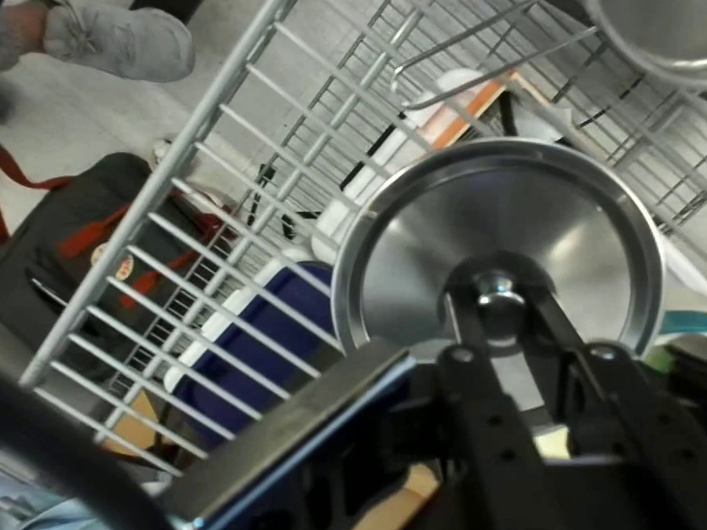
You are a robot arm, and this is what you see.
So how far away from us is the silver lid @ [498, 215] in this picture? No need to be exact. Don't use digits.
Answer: eighteen centimetres
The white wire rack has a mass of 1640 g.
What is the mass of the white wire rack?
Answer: 1640 g
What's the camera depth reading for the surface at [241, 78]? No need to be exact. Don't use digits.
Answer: twenty-four centimetres
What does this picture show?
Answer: A gripper is at a round, shiny metal lid above a white wire rack holding various items, with a dark bag and someone's shoe on the floor nearby.
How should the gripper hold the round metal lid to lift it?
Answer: By the knob at its center.
